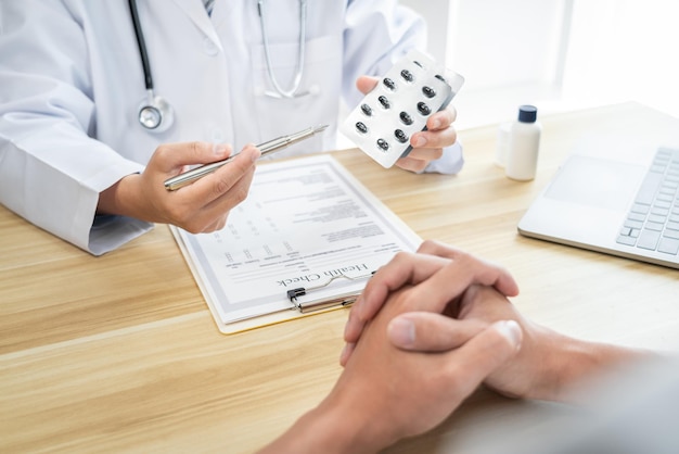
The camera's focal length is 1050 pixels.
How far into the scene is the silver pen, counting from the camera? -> 947 millimeters
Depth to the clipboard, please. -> 986 millimeters
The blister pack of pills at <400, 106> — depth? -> 1005 millimeters
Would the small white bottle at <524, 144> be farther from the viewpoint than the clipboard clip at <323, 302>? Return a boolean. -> True
